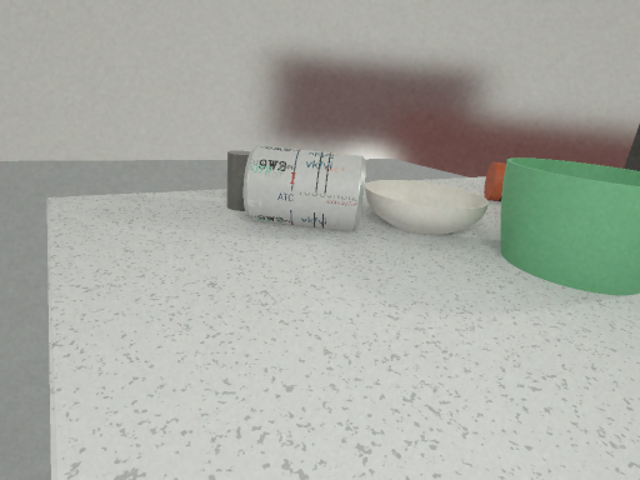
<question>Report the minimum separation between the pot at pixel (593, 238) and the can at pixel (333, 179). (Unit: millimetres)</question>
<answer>122</answer>
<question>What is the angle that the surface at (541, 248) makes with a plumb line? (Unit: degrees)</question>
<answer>12</answer>
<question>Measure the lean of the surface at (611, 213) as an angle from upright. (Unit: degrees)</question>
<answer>6</answer>
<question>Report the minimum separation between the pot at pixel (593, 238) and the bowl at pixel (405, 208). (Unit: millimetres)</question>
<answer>17</answer>
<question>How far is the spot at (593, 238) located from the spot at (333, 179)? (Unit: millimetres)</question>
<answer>205</answer>
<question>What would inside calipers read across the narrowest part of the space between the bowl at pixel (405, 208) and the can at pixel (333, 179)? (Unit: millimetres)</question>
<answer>7</answer>
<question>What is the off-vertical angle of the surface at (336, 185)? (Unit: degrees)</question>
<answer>21</answer>
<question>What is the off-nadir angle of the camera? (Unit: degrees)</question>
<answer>70</answer>
